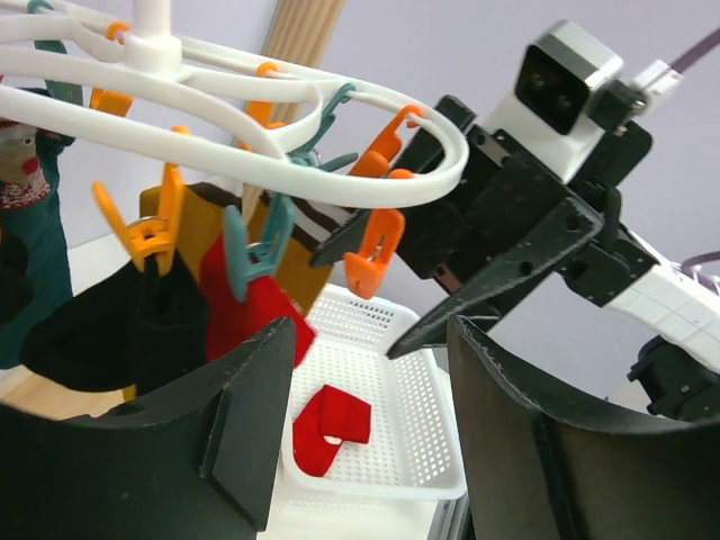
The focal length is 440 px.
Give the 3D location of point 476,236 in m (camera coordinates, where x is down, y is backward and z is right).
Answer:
(-0.020, -0.263, 0.066)

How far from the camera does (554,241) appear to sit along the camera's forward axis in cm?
21.7

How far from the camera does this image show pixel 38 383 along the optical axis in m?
0.52

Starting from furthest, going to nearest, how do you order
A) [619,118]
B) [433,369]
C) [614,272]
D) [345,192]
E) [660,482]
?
[433,369] > [614,272] > [619,118] > [345,192] > [660,482]

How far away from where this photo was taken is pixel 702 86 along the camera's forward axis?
0.65m

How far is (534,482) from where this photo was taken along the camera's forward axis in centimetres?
6.7

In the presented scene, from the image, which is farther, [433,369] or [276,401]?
[433,369]

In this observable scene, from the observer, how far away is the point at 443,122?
0.767 feet

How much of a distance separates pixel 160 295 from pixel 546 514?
0.18m

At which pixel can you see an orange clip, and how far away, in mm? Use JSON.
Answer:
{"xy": [377, 253], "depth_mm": 207}

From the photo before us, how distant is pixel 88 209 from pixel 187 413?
0.74 metres

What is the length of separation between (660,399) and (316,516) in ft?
1.42

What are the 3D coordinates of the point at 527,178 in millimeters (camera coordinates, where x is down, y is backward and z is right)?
(-50, -237, 87)

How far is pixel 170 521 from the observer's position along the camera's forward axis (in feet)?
0.22

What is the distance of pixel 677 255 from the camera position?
2.504ft

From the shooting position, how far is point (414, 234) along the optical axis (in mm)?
279

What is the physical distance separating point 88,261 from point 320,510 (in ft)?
1.69

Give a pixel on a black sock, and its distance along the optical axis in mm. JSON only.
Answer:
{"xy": [114, 326], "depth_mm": 211}

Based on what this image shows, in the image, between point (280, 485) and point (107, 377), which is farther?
point (280, 485)
